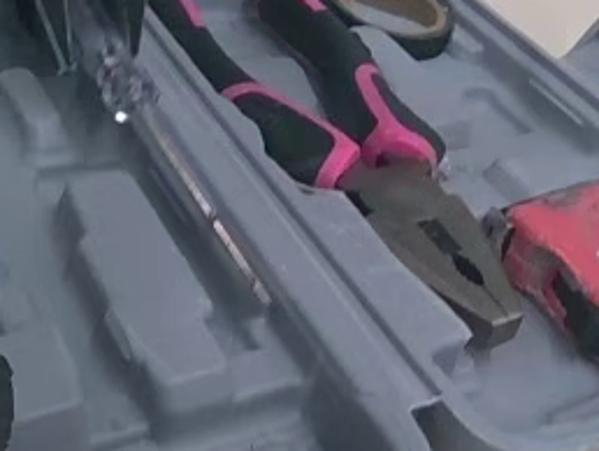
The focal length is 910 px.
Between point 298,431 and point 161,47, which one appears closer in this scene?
point 298,431

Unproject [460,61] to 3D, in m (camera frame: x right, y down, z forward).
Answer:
(0.054, -0.055, 0.312)

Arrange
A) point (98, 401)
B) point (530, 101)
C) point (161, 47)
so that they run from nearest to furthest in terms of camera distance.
point (98, 401) < point (161, 47) < point (530, 101)

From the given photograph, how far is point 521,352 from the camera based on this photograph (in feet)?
0.70

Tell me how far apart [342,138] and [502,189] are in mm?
47

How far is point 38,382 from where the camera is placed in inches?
6.31

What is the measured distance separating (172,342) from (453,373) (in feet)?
0.21

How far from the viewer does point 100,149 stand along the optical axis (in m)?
0.22

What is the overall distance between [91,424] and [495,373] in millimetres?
93

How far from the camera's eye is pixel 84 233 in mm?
195

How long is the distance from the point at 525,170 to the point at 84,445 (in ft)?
0.48

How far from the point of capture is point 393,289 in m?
0.20

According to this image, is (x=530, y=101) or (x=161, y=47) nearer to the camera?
(x=161, y=47)

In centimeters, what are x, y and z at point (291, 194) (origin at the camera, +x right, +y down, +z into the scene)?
(-0.2, -0.7, 21.4)

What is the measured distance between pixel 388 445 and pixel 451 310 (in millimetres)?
44

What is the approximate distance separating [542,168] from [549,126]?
27mm

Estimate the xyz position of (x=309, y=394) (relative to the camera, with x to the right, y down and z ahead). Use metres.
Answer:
(0.002, 0.033, 0.176)

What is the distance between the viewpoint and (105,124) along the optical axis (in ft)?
0.76

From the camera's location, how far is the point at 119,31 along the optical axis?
241mm

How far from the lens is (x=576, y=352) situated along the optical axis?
0.717 ft

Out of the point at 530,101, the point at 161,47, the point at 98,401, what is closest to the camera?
the point at 98,401

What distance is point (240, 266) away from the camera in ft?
0.64
